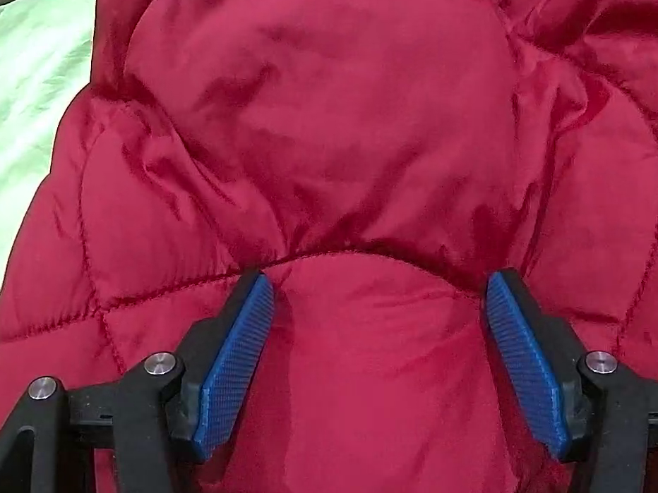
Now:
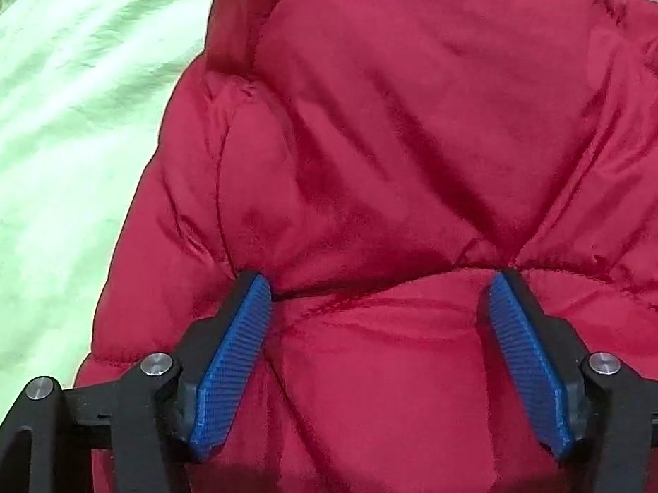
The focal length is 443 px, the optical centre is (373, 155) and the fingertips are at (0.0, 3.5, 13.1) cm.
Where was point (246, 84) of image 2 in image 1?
[123, 105]
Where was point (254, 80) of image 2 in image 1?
[129, 100]
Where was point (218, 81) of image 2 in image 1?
[100, 105]
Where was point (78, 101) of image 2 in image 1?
[37, 140]
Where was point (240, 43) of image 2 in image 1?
[110, 69]
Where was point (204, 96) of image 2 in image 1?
[88, 121]
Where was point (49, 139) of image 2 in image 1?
[16, 175]
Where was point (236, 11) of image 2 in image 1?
[105, 42]
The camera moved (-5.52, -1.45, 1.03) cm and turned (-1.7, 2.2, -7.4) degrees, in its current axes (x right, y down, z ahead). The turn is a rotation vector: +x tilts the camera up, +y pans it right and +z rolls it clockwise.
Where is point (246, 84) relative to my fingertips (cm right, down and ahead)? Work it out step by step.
Same point in image 1: (123, 105)
Lens distortion: too large to triangulate
Estimated depth: about 13.6 cm
Right of the camera: about -4.1 cm
Down from the camera: about -2.3 cm
Offset = (right, down, depth) - fingertips = (-4.1, -2.3, 13.6) - (0.0, 3.5, 13.1) = (-4.1, -5.8, 0.5) cm
Is that point where the fingertips would close? no
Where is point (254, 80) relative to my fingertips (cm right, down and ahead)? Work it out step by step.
Same point in image 1: (129, 100)
Lens distortion: too large to triangulate
Estimated depth: about 13.6 cm
Right of the camera: about -3.8 cm
Down from the camera: about -2.4 cm
Offset = (right, down, depth) - fingertips = (-3.8, -2.4, 13.6) - (0.0, 3.5, 13.1) = (-3.8, -5.9, 0.5) cm
Is that point where the fingertips would close? no
